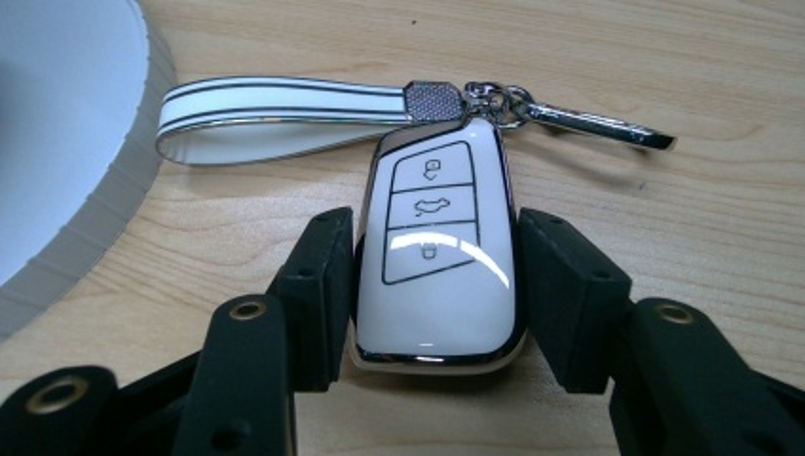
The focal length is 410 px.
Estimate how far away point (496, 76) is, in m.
0.139
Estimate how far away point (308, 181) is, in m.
0.124
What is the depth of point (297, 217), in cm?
12.0
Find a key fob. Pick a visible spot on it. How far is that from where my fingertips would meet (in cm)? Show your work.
Where the fingertips would meet: at (434, 251), depth ≈ 11.2 cm
Key fob: at (437, 318), depth ≈ 7.8 cm
Ahead = object depth - fingertip depth = 7.8 - 11.2 = -3.4 cm
Right of the fingertips ≈ -0.2 cm
Down from the fingertips ≈ 1.1 cm
Distance = √(ahead² + right² + down²) = √((-3.4)² + (-0.2)² + 1.1²) = 3.6 cm
